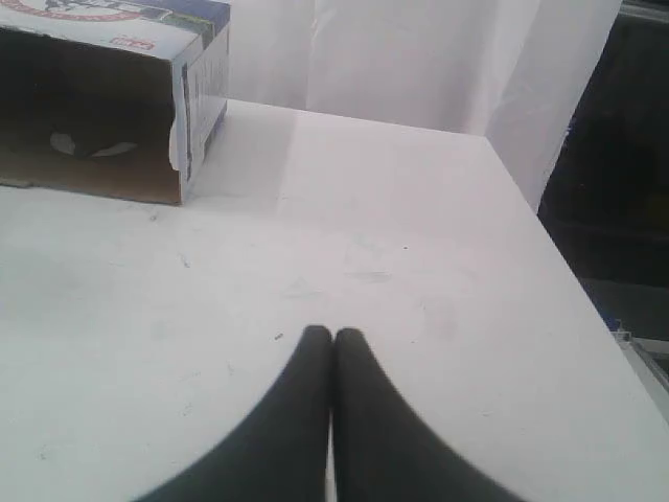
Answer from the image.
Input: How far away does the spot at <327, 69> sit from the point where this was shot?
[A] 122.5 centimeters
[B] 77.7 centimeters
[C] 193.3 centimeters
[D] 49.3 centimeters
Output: B
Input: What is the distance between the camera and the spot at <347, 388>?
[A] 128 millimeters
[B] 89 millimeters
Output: B
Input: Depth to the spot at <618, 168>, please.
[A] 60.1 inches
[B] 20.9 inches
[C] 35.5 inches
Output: A
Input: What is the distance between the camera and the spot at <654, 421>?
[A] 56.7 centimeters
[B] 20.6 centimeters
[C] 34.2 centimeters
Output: C
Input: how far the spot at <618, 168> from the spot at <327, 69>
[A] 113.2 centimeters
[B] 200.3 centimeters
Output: A
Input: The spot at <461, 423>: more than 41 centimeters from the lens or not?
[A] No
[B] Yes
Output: A
